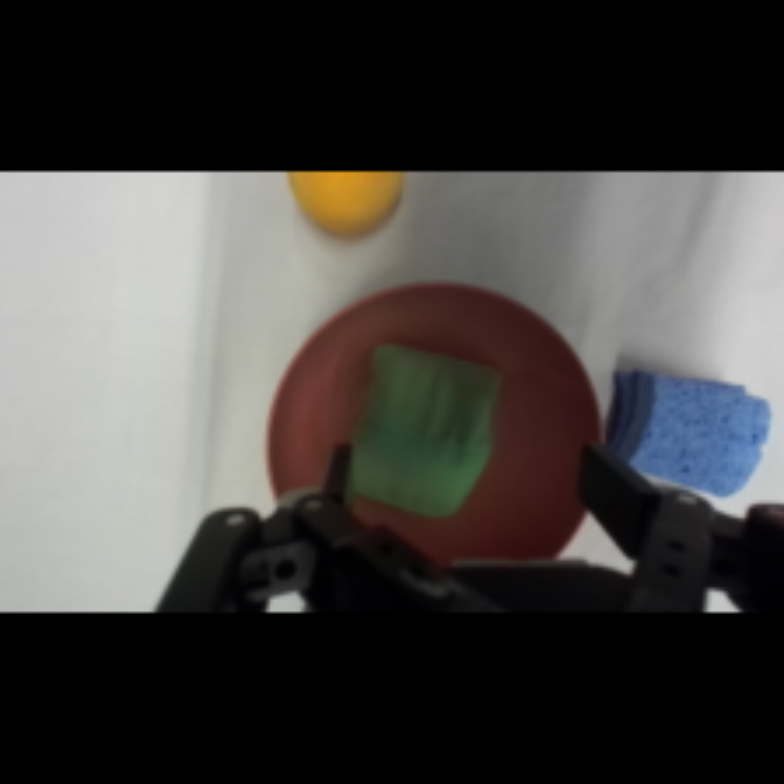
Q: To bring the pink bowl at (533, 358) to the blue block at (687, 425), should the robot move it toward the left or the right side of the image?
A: right
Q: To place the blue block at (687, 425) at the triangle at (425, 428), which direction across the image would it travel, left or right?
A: left
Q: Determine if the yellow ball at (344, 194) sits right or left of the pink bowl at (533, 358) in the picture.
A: left
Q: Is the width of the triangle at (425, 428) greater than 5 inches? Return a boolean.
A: false
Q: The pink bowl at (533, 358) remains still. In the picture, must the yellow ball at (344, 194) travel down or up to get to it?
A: down
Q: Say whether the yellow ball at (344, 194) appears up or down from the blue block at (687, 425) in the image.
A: up
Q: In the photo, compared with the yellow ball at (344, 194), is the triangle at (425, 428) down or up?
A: down
